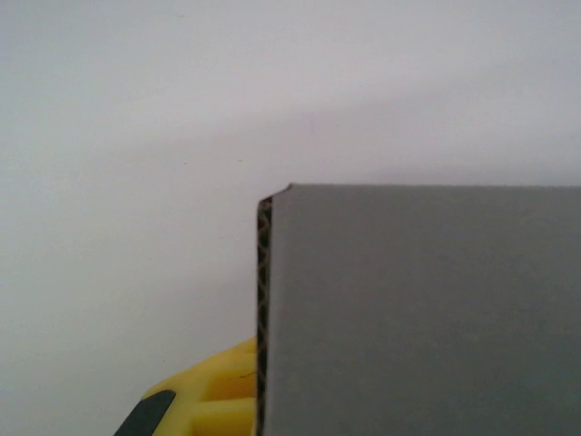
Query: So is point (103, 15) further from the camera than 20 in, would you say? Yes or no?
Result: no
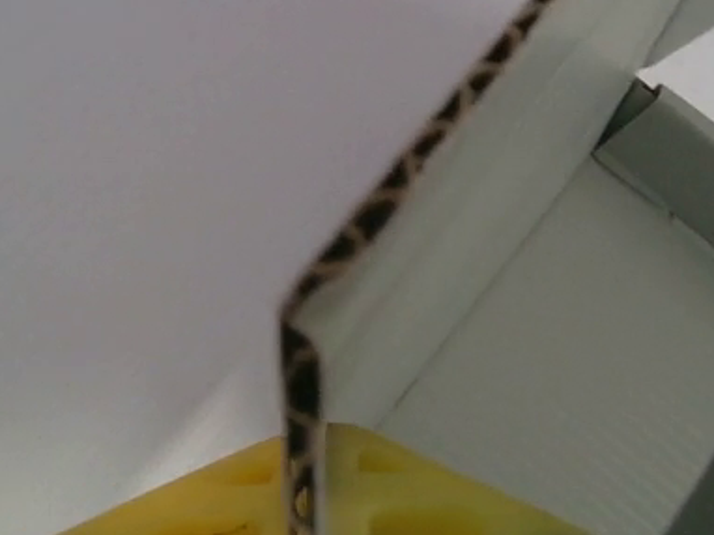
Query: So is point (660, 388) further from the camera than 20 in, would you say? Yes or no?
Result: no
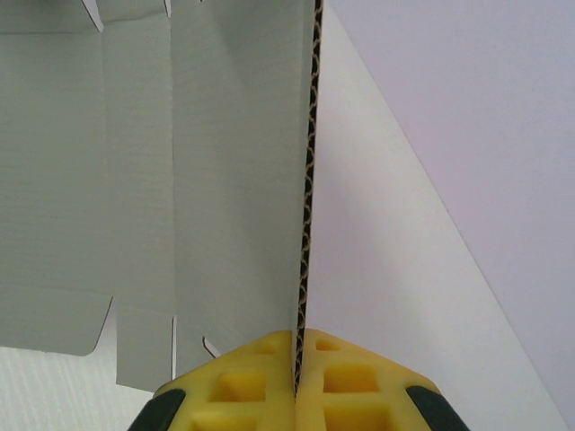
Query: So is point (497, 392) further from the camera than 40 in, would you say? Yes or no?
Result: no
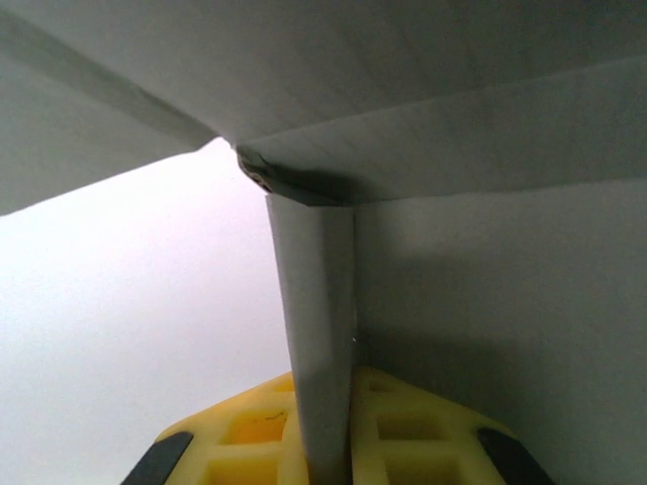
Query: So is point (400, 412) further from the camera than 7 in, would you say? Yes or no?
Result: no
